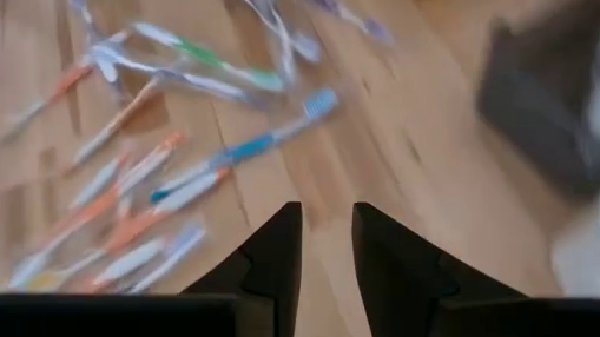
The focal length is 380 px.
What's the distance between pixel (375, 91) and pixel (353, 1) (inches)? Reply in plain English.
4.3 inches or so.

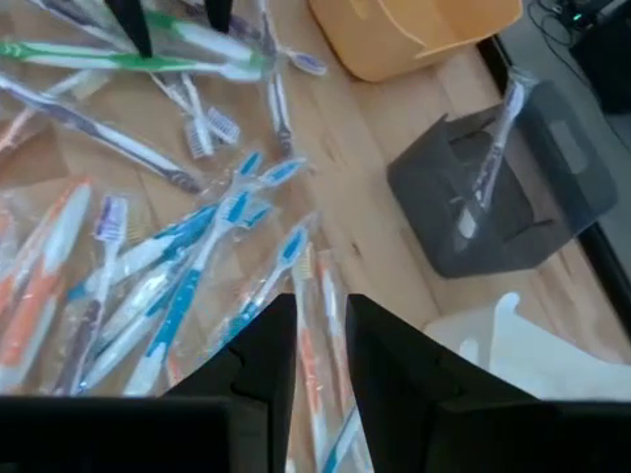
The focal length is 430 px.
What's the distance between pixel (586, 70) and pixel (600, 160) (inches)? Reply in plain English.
106.3 inches or so.

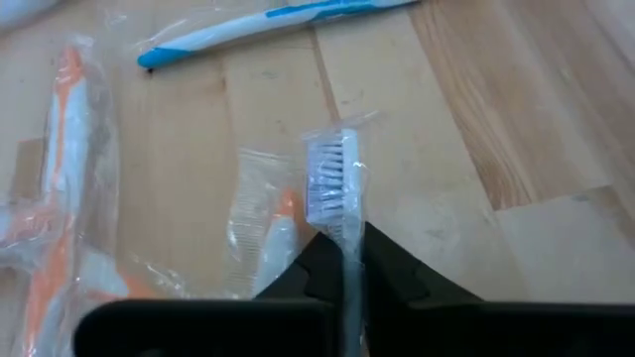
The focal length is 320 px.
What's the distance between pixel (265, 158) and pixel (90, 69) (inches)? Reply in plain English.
3.6 inches or so.

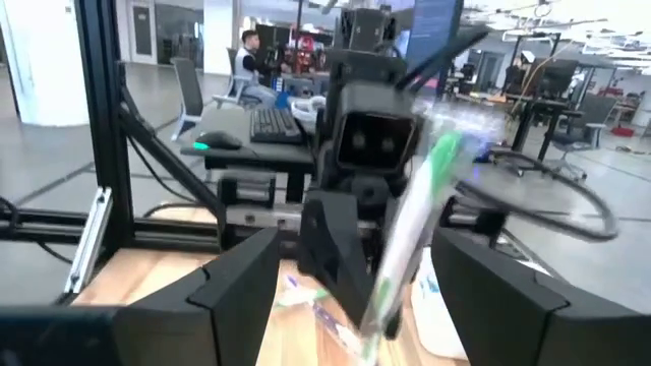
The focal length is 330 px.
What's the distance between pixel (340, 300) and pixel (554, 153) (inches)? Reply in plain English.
207.0 inches or so.

